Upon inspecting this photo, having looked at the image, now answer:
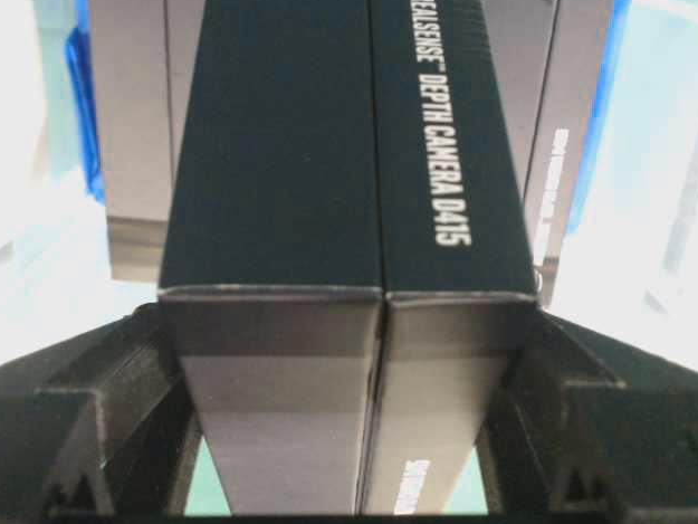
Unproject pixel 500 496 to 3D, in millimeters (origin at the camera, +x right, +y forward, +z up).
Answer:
(25, 119, -38)

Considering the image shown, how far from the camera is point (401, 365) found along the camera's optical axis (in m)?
0.101

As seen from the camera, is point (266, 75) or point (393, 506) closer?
point (266, 75)

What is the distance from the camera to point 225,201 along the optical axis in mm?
92

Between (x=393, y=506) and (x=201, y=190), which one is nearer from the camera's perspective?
(x=201, y=190)

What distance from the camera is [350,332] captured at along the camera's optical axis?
93 millimetres

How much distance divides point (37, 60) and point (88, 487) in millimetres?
287

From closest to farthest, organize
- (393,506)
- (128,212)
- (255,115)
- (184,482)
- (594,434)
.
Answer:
(594,434) < (255,115) < (184,482) < (393,506) < (128,212)

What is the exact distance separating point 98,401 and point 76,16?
30.8 centimetres

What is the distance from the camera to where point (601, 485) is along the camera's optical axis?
3.15 inches

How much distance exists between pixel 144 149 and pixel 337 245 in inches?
9.38

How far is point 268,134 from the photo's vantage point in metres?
0.100

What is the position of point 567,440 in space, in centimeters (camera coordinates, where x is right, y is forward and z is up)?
(2.7, 8.9, -2.2)

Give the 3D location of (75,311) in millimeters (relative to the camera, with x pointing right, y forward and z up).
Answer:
(-141, 371, -25)

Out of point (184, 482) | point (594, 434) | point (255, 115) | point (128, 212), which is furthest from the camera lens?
point (128, 212)

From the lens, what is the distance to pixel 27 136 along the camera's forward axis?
326 mm

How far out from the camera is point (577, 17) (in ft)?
0.926

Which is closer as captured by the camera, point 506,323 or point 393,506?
point 506,323

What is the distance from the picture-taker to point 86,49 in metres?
0.348

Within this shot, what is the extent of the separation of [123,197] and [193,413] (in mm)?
209

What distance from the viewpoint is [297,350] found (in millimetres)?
97

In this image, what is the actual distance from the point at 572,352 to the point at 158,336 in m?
0.061

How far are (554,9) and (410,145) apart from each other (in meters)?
0.208
